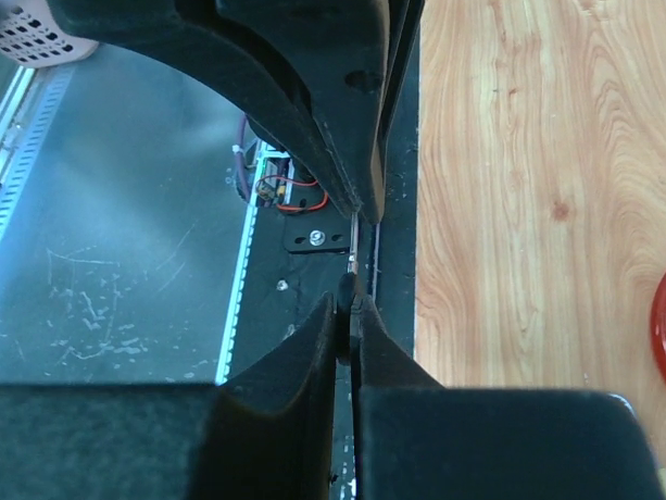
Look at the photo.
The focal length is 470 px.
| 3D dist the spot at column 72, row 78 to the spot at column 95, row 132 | 13.8 centimetres. |
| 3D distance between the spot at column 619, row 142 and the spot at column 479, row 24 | 19.6 centimetres. |
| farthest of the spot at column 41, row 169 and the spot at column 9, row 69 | The spot at column 9, row 69. |
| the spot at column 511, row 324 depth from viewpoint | 33.3 centimetres. |
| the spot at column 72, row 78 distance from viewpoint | 68.4 centimetres. |
